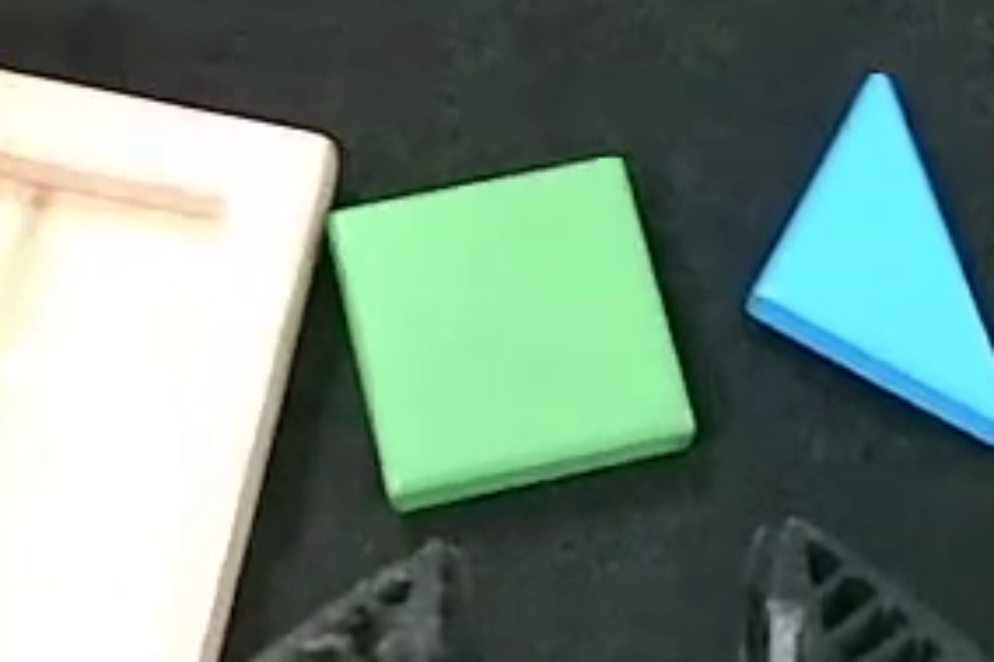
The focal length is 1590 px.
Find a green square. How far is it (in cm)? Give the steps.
Pixel: (505, 313)
Endpoints: (357, 364), (661, 295)
Size in pixels = sqrt((661 - 357)**2 + (364 - 295)**2) = 312 px
Physical size ~ 3.6 cm
Distance = focal length * physical size / size in pixels = 1590 * 3.6 / 312 = 18.3 cm
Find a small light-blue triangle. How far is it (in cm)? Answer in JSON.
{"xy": [862, 285], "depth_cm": 18.6}
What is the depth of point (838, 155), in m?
0.191
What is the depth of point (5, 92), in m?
0.193
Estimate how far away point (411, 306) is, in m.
0.182
